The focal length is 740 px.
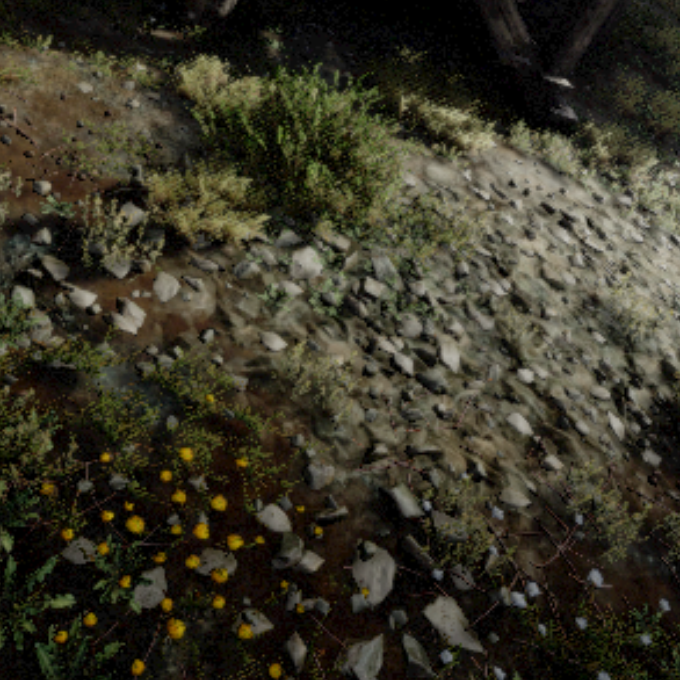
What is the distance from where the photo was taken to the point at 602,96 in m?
8.73

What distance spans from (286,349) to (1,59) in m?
2.72

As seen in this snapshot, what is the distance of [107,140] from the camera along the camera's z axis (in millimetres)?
4399

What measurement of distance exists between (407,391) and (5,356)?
76.9 inches

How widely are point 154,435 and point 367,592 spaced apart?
1.07 m

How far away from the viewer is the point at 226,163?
4.52 m

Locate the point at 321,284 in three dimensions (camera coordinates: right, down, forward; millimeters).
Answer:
(-109, -344, 4294)

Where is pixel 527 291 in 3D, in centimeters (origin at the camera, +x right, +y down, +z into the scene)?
(132, -37, 522)

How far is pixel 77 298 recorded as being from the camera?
3.53 meters

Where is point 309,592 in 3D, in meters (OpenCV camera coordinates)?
(-0.12, 0.95, 3.09)

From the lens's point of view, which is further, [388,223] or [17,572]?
[388,223]

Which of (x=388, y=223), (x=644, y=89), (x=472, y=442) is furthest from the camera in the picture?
(x=644, y=89)

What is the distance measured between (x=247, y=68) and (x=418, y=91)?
150 cm

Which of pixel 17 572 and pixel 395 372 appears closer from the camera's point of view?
pixel 17 572

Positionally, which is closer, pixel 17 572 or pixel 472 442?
pixel 17 572

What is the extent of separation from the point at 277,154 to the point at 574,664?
3.28 m

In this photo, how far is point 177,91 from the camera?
5.03 meters

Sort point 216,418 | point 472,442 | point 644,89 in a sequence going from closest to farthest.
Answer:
point 216,418, point 472,442, point 644,89

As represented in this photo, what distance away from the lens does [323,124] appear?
4734 millimetres

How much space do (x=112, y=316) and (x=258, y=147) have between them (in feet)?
5.45

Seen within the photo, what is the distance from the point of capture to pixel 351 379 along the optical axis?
152 inches

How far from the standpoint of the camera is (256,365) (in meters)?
3.74

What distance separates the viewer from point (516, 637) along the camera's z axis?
3348 millimetres
